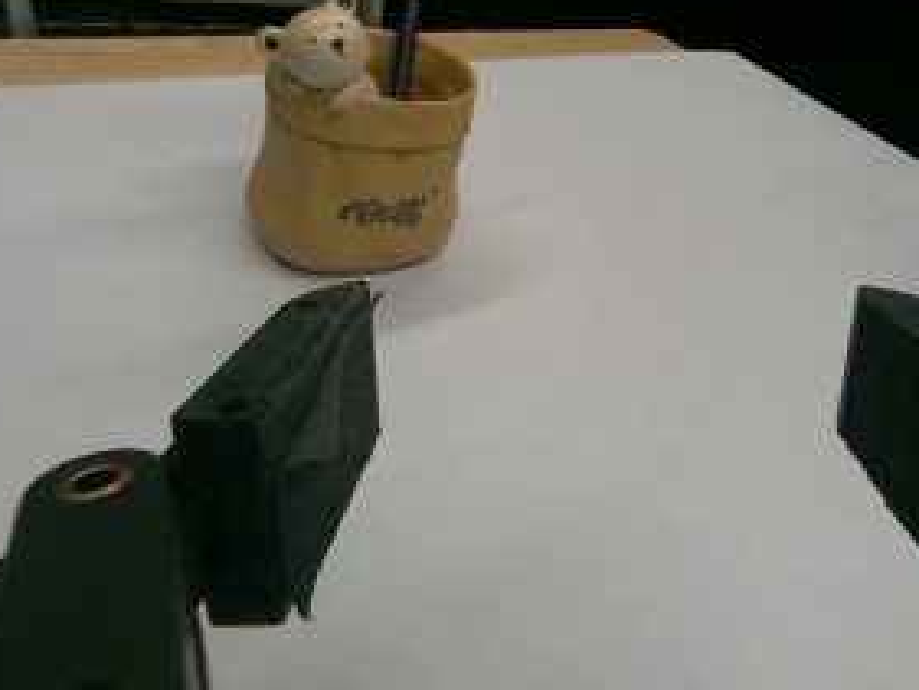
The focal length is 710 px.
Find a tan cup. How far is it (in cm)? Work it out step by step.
Pixel: (354, 174)
Edges: (264, 138), (455, 169)
Apparent size = √((455 − 264)² + (169 − 138)²) = 193 px
Real size ≈ 7.1 cm
Distance from the camera = focal length × real size ÷ apparent size = 710 × 7.1 ÷ 193 = 26.1 cm
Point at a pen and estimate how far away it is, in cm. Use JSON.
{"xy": [407, 34], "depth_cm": 28.8}
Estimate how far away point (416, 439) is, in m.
0.233
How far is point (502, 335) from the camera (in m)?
0.285
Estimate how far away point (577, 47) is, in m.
0.645
